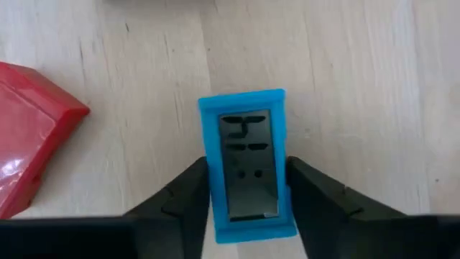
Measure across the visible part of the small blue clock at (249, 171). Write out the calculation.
True size: about 6.0 cm
Edges: (241, 93), (256, 239)
Size in the image = sqrt((256 - 241)^2 + (239 - 93)^2) = 147 px
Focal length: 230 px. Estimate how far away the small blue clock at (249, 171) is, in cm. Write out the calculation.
Distance = focal length * true size / size in the image = 230 * 6.0 / 147 = 9.4 cm
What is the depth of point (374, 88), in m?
0.098
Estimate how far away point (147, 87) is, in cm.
10.3
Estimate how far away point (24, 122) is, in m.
0.090
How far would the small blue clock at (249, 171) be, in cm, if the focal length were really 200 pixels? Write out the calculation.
Distance = focal length * true size / size in the image = 200 * 6.0 / 147 = 8.2 cm
